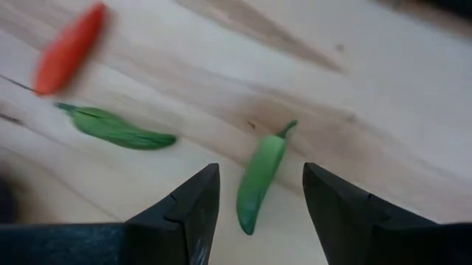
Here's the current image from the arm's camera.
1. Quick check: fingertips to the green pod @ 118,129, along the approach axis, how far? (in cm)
I'd say 2.4 cm.
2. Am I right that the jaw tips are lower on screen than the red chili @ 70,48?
Yes.
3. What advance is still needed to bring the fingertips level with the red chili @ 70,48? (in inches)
1.4 in forward.
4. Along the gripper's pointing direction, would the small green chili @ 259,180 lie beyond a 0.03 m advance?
no
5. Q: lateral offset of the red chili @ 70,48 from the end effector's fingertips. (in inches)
3.9 in left, approximately.
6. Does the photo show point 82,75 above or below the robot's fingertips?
Point 82,75 appears above the robot's fingertips in the photo.
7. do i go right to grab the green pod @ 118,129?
no
